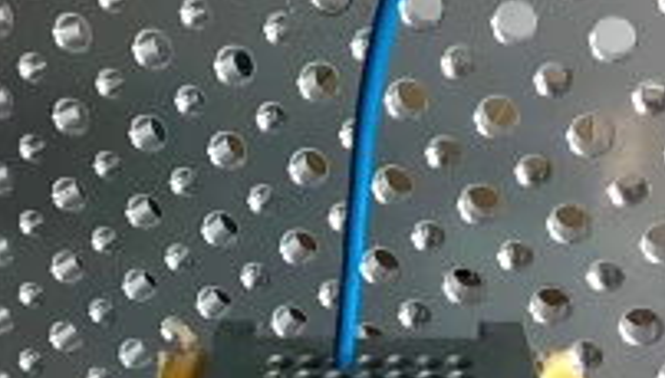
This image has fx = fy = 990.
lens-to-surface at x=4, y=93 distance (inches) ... 9.7
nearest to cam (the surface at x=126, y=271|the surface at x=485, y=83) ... surface at x=485, y=83
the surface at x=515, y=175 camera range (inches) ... 8.5
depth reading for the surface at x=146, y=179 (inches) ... 9.5
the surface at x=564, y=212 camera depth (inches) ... 8.5
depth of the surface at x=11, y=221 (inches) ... 10.0
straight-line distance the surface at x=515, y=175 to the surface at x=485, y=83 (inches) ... 0.8
